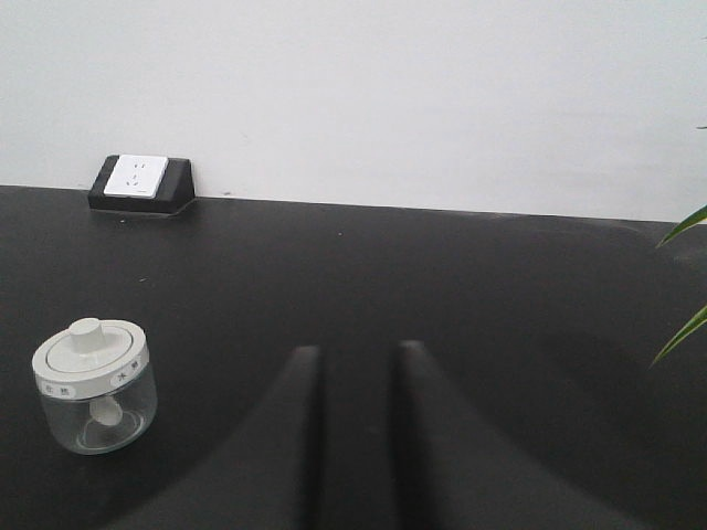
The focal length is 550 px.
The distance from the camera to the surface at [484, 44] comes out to 79.6 cm.
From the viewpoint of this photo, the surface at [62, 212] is 90.0 cm away.
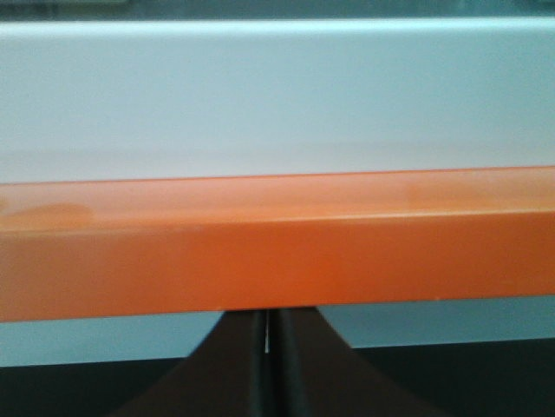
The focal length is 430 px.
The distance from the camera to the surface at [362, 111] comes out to 10.6 cm.
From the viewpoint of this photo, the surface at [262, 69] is 10.0 cm away.
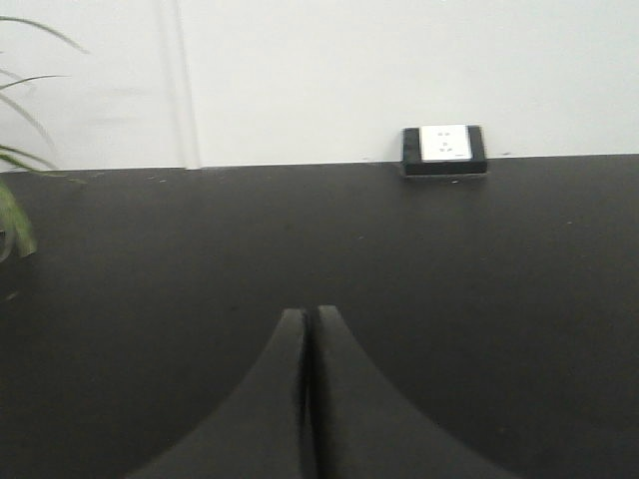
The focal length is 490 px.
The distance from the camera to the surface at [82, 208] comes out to 85.0 cm.
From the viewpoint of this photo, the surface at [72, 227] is 78.0 cm away.
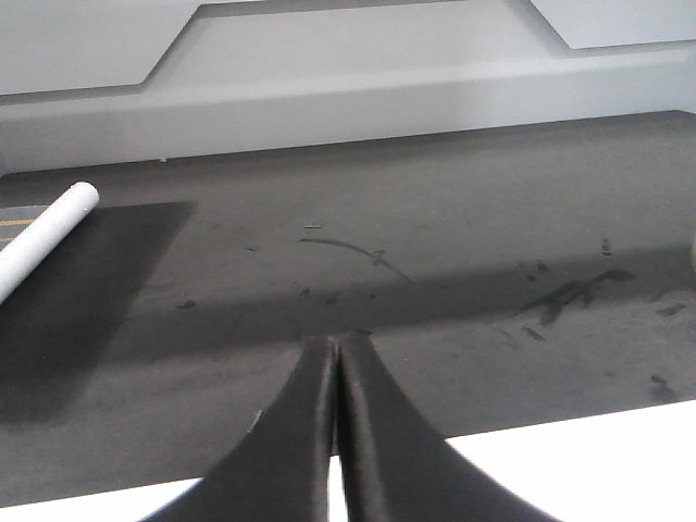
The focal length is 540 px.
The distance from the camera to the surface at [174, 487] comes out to 27.6 cm.
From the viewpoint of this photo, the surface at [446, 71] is 94.6 cm away.
